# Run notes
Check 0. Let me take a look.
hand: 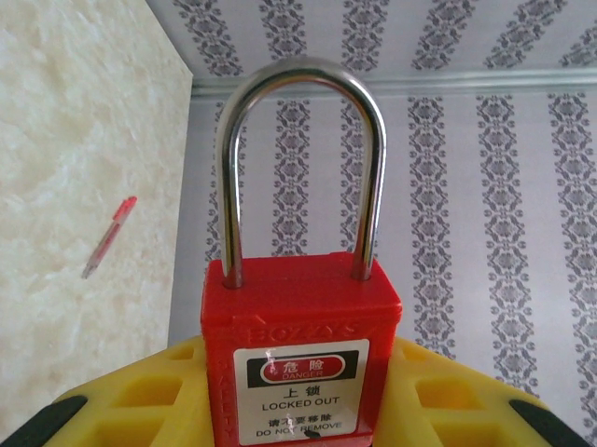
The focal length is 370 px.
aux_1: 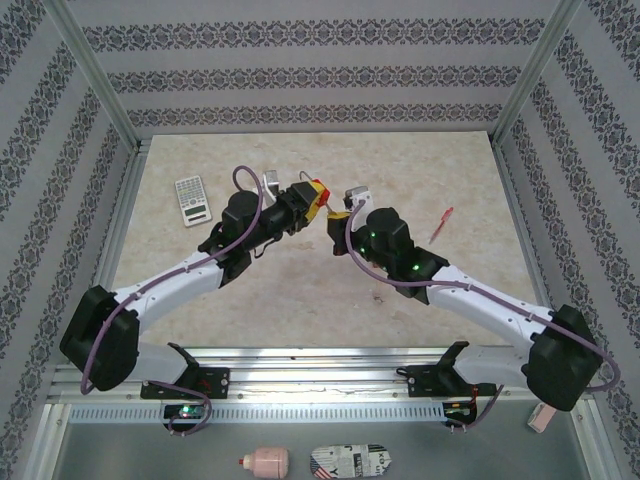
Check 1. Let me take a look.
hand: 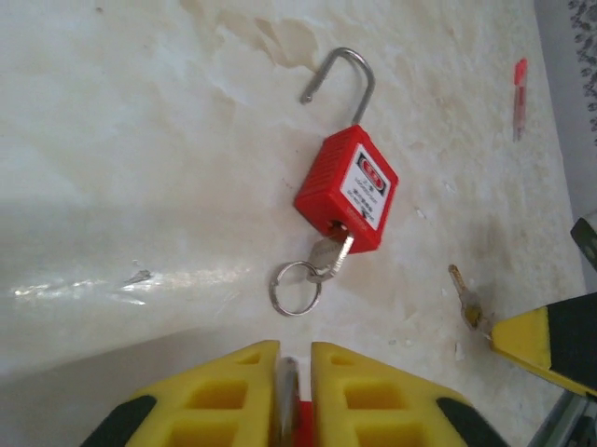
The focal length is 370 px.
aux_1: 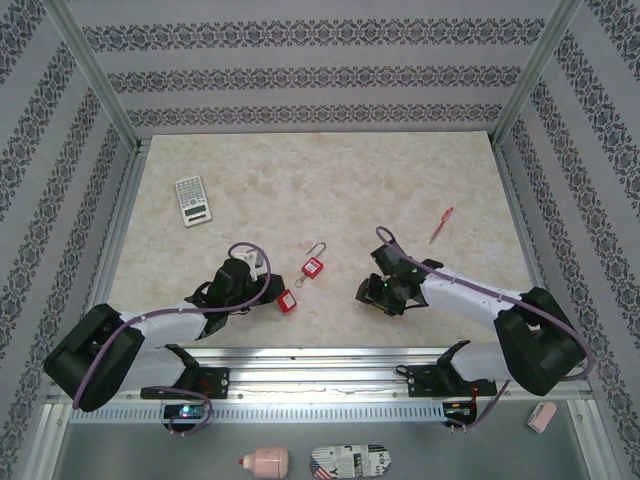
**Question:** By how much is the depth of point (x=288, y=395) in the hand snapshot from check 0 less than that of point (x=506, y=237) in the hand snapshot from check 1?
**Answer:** 26.3 cm

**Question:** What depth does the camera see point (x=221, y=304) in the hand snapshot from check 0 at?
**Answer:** ~6.9 cm

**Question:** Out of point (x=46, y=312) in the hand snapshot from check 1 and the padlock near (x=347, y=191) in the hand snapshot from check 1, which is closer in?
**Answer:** point (x=46, y=312) in the hand snapshot from check 1

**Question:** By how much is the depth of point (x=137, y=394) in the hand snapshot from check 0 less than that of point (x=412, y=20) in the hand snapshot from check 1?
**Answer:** 20.0 cm

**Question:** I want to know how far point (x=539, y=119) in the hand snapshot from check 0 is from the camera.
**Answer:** ~70.8 cm

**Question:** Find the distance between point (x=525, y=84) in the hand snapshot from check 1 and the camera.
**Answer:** ~44.4 cm

